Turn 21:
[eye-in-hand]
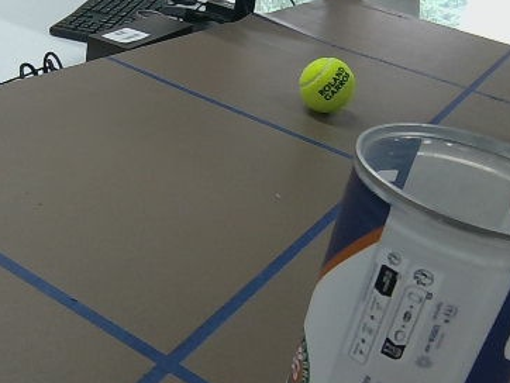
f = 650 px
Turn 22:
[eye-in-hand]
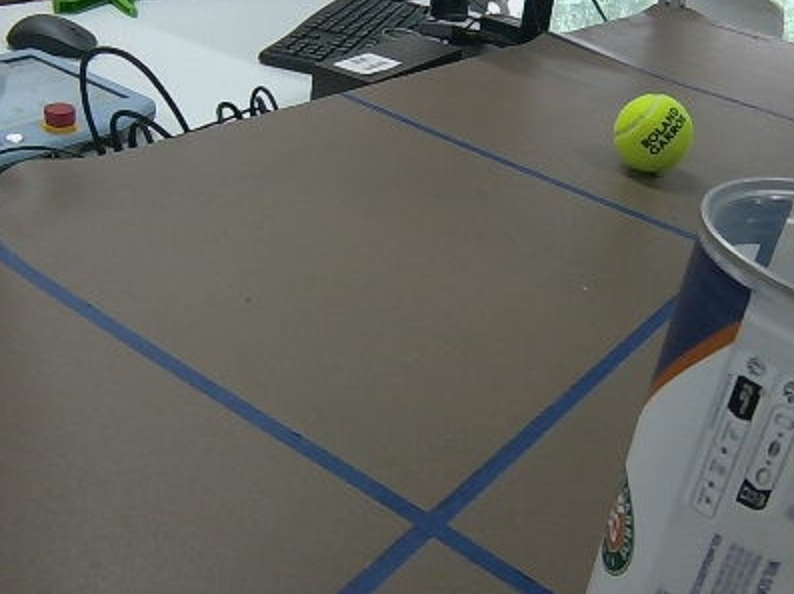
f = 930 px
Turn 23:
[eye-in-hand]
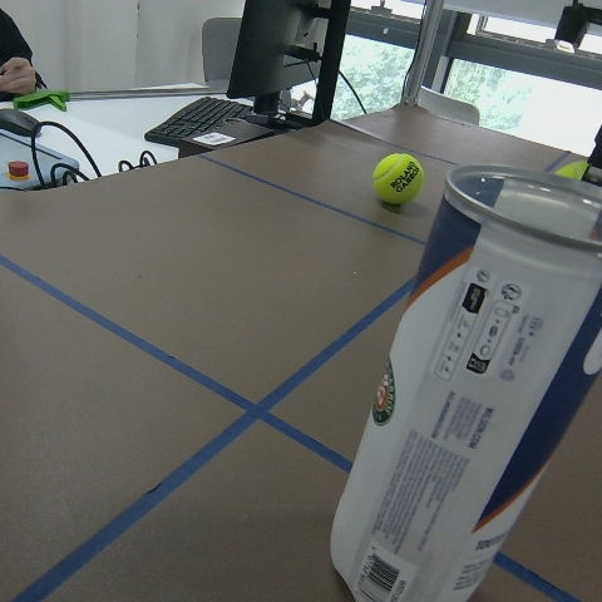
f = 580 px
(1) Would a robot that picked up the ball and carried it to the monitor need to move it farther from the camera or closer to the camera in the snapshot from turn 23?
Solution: farther
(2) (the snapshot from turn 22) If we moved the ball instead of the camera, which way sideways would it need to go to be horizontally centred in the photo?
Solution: left
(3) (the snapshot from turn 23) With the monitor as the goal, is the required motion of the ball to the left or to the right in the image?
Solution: left
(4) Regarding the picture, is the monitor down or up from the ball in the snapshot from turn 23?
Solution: up
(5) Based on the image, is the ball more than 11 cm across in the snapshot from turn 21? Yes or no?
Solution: no
